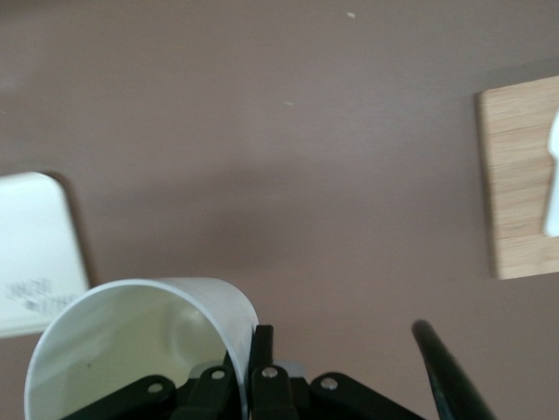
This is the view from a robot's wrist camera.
viewer distance to the point at <440, 225> ... 463 mm
the point at <369, 55> → the point at <463, 312> length ... 356 mm
the point at <87, 179> distance to camera ... 476 mm
the point at <369, 55> depth (from camera) ... 434 mm
nearer of the point at <383, 403> and the point at <163, 173> ... the point at <383, 403>
the point at <26, 406> z-depth ... 121 mm
the point at <463, 312> depth (from camera) ... 479 mm
